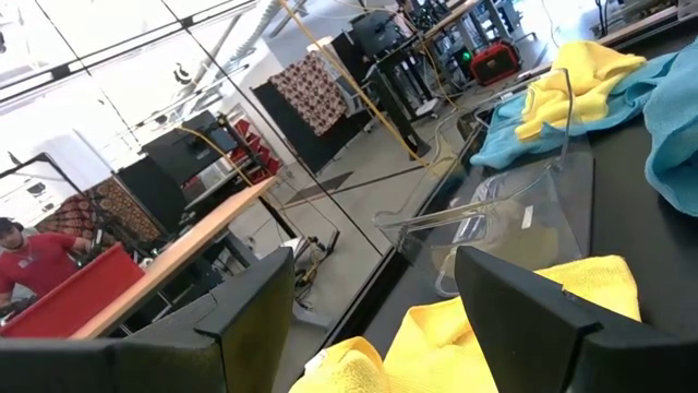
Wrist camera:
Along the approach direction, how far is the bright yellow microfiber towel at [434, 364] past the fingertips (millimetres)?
About 101mm

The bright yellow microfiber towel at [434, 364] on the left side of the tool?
No

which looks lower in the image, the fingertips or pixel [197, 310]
Pixel [197, 310]

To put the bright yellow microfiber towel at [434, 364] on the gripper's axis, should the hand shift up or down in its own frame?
Down

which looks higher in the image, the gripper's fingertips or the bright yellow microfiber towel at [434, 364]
The gripper's fingertips

